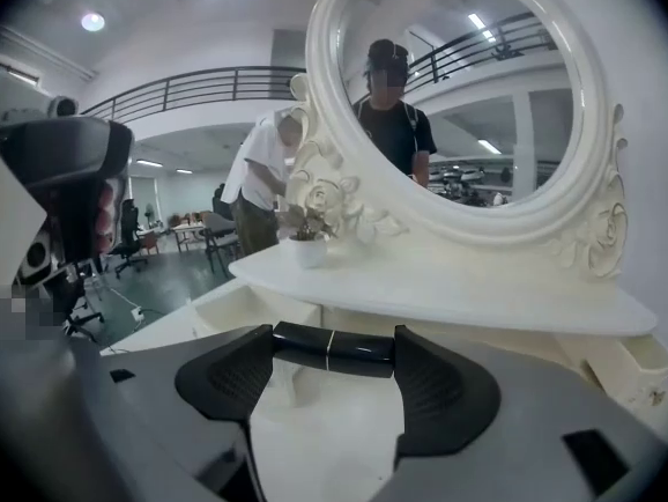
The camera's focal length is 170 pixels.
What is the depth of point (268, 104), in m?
2.635
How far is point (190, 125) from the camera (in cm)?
225.9
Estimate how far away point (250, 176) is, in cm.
113.2
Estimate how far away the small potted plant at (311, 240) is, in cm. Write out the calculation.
Actual span ≈ 9.7 cm
Edge pixels: (294, 205), (322, 262)
Span in the image = √((322 − 294)² + (262 − 205)²) = 64 px
Distance = focal length × actual span / span in the image = 170 × 9.7 / 64 = 25.8 cm
